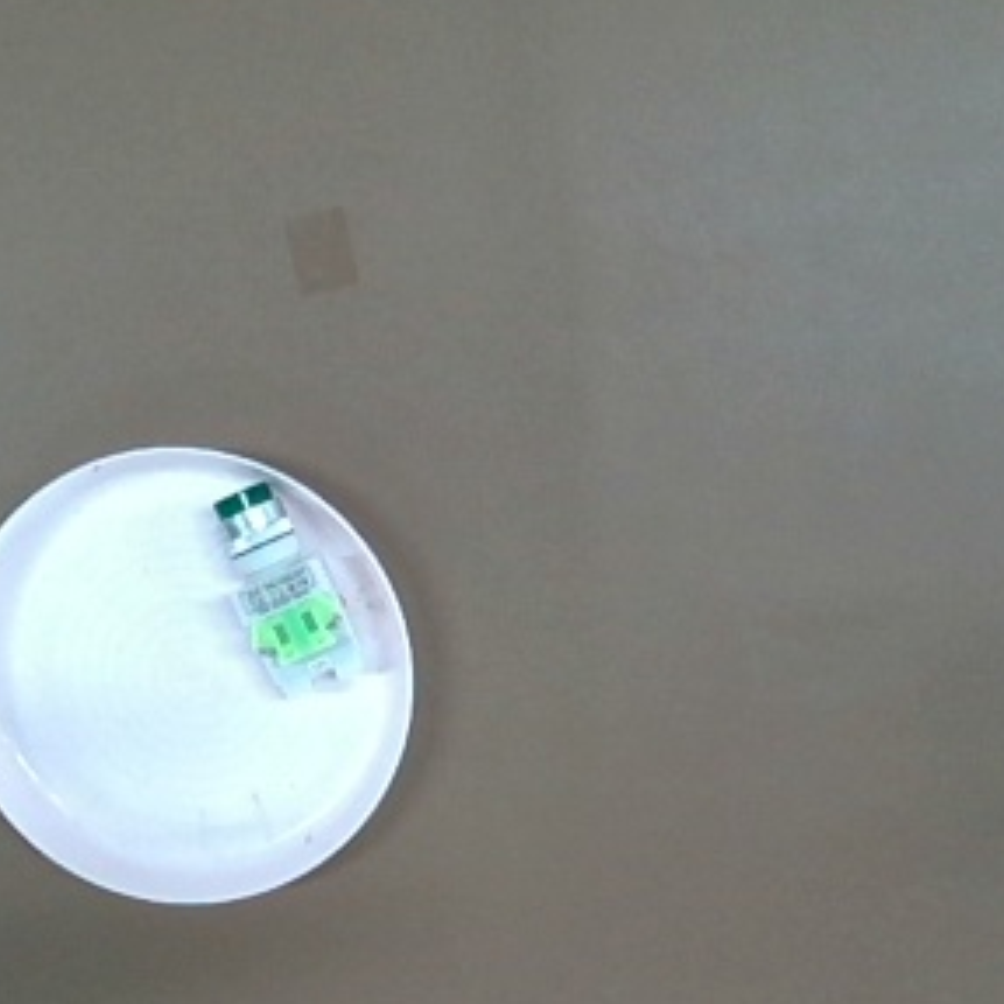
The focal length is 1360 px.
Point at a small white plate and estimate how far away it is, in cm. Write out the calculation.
Pixel: (127, 725)
Edges: (181, 449), (181, 900)
Apparent span = 900 - 449 = 451 px
True span ≈ 18.4 cm
Distance = focal length * true span / apparent span = 1360 * 18.4 / 451 = 55.5 cm
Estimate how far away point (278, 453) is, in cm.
54.2
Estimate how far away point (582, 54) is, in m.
0.514
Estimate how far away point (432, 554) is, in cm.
54.8
